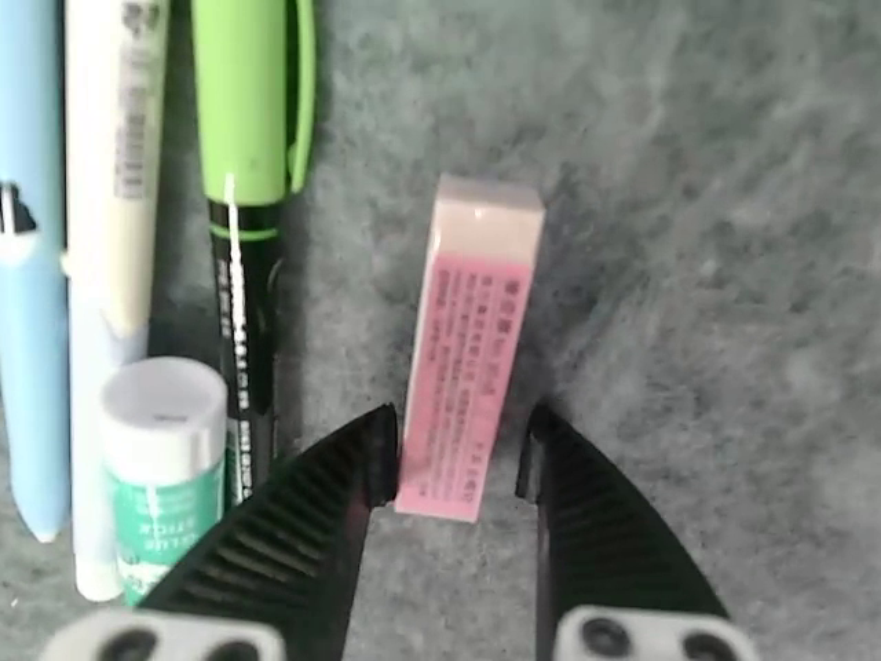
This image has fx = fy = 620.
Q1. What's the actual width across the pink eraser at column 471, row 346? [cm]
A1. 1.6 centimetres

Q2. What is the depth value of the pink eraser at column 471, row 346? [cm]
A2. 9.7 centimetres

